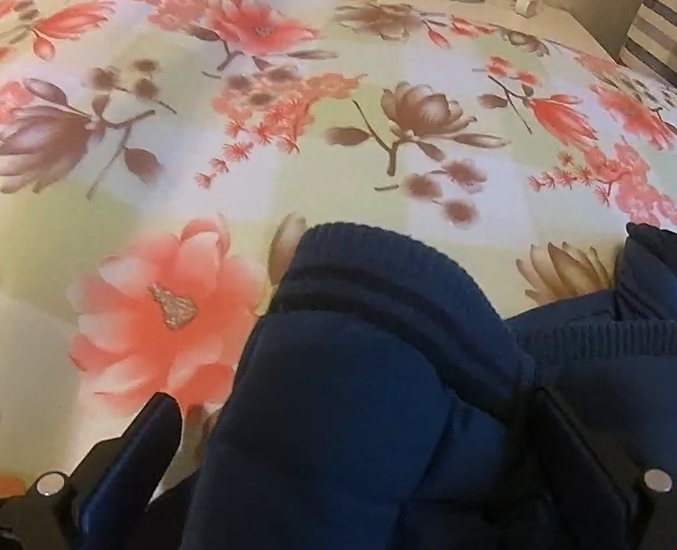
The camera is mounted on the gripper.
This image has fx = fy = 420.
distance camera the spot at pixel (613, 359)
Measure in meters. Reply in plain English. The spot at pixel (613, 359) lies at roughly 0.111 meters from the camera.
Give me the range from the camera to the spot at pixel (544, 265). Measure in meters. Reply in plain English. The distance between the lens and the spot at pixel (544, 265) is 0.163 meters.
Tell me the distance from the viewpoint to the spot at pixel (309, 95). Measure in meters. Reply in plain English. The spot at pixel (309, 95) lies at roughly 0.217 meters from the camera.
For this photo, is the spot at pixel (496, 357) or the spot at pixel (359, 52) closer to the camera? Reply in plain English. Of the spot at pixel (496, 357) and the spot at pixel (359, 52), the lower depth value goes to the spot at pixel (496, 357).
